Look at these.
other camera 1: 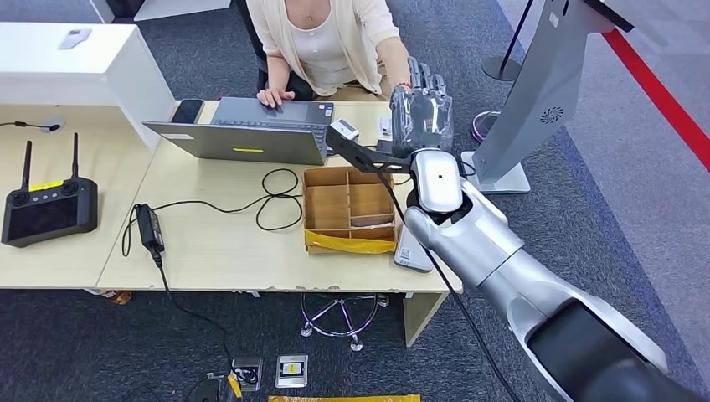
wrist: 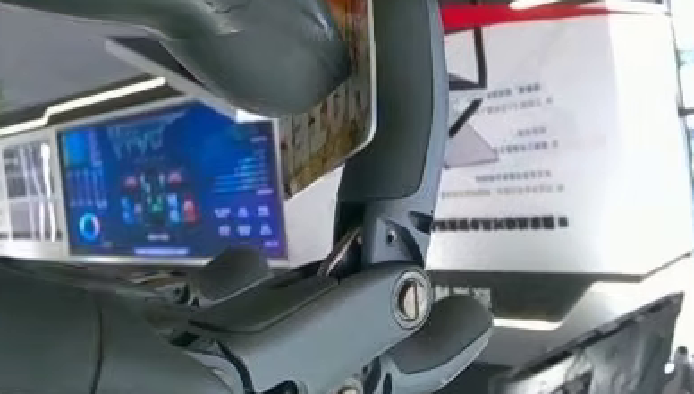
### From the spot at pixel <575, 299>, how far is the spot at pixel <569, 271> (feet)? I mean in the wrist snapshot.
0.7

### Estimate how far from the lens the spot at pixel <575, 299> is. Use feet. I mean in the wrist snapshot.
18.3

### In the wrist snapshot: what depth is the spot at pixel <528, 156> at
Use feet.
19.0

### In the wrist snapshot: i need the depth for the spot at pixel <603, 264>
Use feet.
18.0

